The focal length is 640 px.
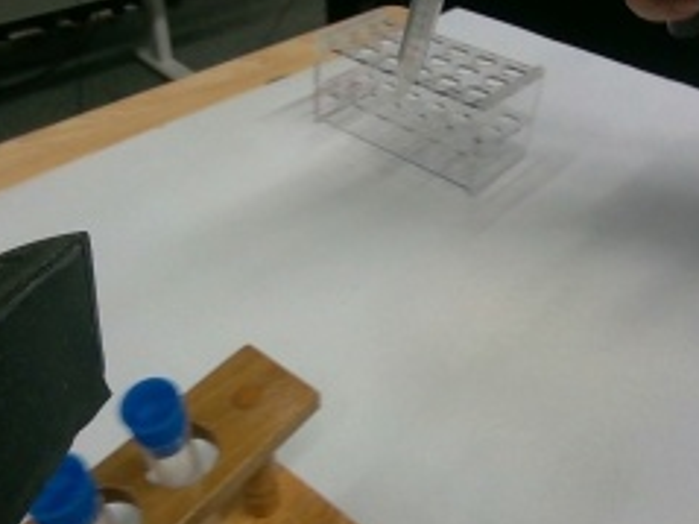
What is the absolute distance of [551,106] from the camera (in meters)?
0.555

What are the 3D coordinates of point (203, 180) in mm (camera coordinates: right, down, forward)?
(-106, -60, 458)

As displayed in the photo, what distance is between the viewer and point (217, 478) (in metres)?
0.195

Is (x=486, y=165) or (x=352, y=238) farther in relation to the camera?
(x=486, y=165)

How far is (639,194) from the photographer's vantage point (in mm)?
459

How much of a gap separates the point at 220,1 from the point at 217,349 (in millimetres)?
2368

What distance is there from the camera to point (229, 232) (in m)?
0.416

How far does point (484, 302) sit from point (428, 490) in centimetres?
12.5

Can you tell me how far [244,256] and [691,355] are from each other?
263 millimetres

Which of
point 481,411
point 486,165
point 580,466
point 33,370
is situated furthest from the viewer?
point 486,165

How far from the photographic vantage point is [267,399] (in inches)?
8.51

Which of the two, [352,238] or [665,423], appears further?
[352,238]

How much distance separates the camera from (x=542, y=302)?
0.374 metres

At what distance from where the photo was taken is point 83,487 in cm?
15.3

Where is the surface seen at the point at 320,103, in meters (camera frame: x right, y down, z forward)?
(-0.024, -0.129, 0.515)

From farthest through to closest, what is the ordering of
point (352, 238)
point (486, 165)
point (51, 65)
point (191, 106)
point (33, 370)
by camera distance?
point (51, 65), point (191, 106), point (486, 165), point (352, 238), point (33, 370)

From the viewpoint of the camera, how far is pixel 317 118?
1.699 ft

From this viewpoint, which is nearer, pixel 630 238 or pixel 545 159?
pixel 630 238

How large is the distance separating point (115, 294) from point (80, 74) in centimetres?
178.1

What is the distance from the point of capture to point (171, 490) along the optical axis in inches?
7.51

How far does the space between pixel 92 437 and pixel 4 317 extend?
0.848 feet

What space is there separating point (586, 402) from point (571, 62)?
418 mm

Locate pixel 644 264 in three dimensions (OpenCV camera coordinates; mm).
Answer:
(187, 2, 401)
